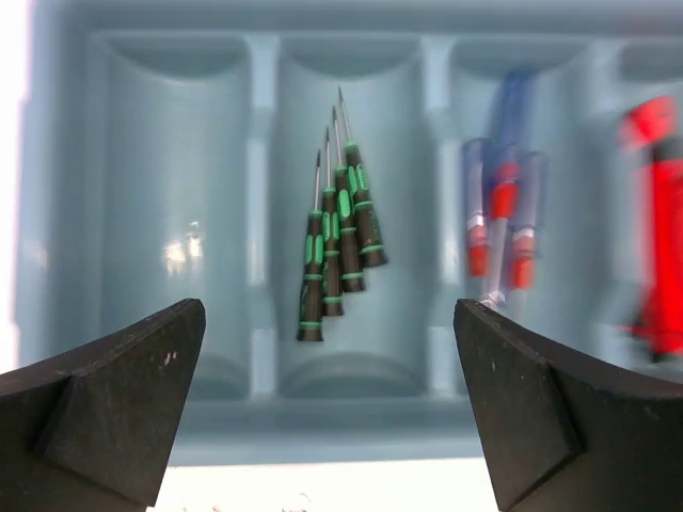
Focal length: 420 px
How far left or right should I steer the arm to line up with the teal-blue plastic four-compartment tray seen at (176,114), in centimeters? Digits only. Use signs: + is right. -13.0
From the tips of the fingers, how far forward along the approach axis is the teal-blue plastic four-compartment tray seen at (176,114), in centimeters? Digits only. 22.3
